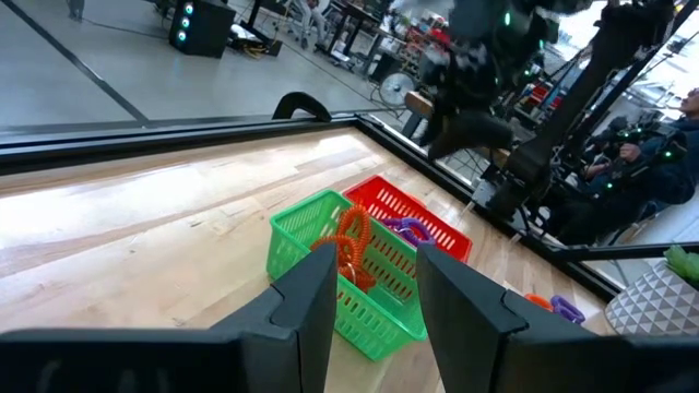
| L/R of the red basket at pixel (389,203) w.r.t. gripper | right |
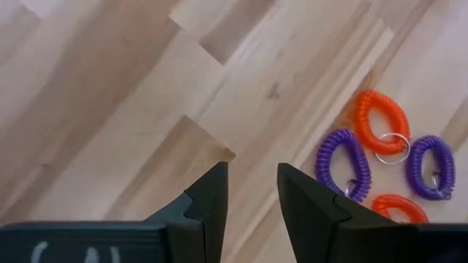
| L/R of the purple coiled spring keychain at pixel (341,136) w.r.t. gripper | right |
